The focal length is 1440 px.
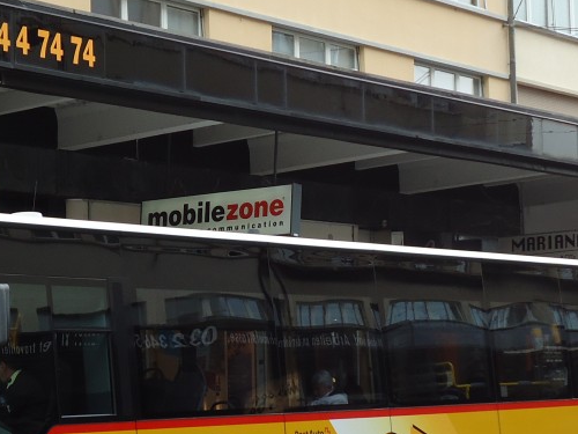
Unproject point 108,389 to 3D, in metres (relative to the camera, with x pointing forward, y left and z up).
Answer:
(10.95, 1.38, -1.32)

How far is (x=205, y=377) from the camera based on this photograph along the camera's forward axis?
11.7m

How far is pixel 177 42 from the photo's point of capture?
16.4 meters

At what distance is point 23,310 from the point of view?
1055 centimetres

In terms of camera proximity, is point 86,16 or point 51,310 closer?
point 51,310

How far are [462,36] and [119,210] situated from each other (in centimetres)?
899

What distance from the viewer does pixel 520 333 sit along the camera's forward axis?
15.1 meters

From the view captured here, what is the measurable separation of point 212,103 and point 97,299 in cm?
611

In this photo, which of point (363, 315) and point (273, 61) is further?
point (273, 61)

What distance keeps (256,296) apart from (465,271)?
3070 mm

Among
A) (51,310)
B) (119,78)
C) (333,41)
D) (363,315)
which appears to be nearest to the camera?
(51,310)

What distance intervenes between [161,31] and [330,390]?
5423mm

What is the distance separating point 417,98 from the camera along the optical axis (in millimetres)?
19682

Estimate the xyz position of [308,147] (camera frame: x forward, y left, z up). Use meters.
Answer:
(21.18, -0.28, 1.02)

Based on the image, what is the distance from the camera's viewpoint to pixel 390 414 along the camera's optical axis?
13327mm

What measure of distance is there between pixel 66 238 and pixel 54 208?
27.2 ft

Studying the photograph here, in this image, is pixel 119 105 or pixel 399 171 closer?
pixel 119 105

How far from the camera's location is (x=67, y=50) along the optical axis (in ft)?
50.0

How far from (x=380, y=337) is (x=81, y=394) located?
3598mm

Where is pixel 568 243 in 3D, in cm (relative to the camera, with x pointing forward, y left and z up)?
(2530, -493, -47)

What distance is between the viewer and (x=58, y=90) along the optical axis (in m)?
15.4

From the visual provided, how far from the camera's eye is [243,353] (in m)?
12.1

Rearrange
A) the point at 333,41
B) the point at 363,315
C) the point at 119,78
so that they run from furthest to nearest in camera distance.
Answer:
the point at 333,41
the point at 119,78
the point at 363,315
